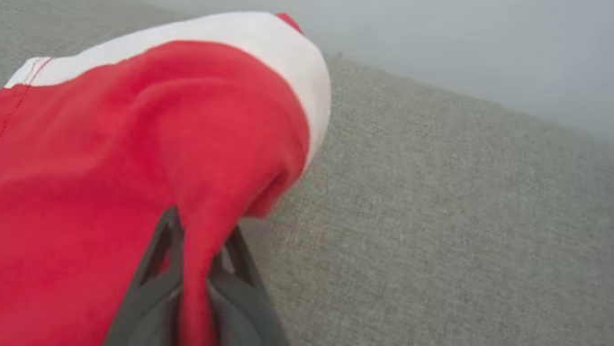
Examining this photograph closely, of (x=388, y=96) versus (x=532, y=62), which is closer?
(x=388, y=96)

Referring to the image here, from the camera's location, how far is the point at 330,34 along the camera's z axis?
16.30 inches

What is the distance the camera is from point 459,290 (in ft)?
0.596

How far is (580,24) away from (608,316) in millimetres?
250

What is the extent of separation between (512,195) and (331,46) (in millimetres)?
242

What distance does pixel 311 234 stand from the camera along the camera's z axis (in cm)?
17.5

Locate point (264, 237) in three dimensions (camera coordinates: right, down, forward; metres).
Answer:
(-0.016, 0.024, 0.168)

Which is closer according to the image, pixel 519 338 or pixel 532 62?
pixel 519 338

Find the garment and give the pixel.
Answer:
(14, 228)

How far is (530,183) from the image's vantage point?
0.784 ft

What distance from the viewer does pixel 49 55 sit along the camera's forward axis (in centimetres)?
18.9

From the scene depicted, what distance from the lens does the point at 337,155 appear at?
20.8 centimetres

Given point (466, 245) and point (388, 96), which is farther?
point (388, 96)

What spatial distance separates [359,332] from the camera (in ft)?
0.516

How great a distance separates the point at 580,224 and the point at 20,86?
259mm

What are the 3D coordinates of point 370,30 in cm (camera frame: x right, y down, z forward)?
(5.3, -12.4, 40.4)

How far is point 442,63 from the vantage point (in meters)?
0.412

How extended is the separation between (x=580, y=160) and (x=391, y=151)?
4.44 inches
